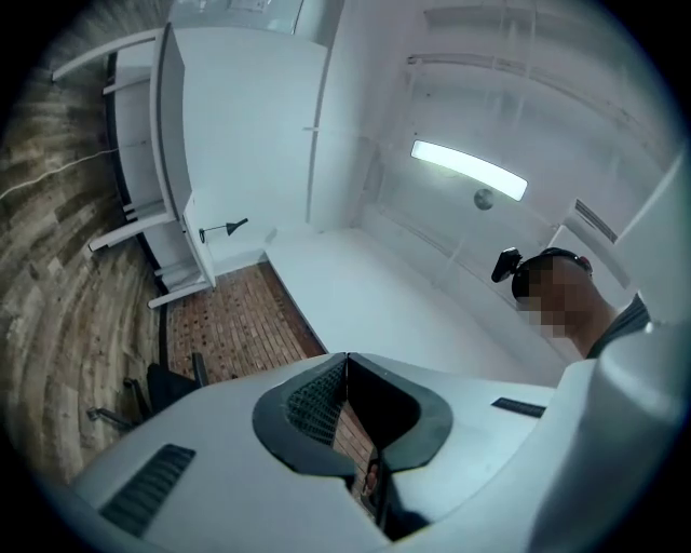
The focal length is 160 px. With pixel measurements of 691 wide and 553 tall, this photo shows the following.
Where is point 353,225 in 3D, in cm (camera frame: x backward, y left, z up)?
(-272.4, -17.0, 84.9)

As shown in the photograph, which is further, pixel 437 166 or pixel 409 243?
pixel 409 243

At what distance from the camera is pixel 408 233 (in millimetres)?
2075

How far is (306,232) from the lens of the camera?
224.1cm

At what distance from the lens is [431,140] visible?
149.0 centimetres

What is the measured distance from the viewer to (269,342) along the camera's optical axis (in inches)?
48.83

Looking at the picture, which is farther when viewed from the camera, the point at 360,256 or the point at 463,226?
the point at 360,256

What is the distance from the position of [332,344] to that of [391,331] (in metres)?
0.546

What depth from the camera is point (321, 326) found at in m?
1.320

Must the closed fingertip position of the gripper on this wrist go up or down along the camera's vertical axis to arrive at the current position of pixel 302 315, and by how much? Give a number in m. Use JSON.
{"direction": "down", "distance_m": 0.315}

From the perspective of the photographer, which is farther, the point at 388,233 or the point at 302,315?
the point at 388,233

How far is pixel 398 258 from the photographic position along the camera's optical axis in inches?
89.55

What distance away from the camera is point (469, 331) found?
4.834 ft

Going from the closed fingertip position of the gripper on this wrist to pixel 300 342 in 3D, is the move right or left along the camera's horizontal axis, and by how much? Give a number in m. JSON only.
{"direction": "left", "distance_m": 0.374}

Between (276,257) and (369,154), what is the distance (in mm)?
1905

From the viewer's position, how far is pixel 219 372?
95.7cm

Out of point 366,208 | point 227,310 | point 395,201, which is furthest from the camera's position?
point 366,208

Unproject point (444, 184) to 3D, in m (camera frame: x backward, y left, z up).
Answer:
(-1.517, -1.127, 1.014)

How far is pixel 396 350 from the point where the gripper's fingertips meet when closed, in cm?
135.5

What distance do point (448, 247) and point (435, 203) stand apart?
1.784ft

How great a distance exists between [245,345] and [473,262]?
238.6cm

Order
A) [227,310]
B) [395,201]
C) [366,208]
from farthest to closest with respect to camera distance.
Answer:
[366,208] > [395,201] > [227,310]

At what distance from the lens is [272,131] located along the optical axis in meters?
1.221

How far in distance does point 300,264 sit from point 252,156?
1264 millimetres

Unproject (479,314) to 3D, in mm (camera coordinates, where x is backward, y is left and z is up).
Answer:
(-1536, -1579, -469)

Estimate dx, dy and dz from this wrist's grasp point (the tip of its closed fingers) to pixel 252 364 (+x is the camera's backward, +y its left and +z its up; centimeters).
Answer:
(-96.7, 72.2, -65.1)

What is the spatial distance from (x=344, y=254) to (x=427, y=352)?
1476 mm
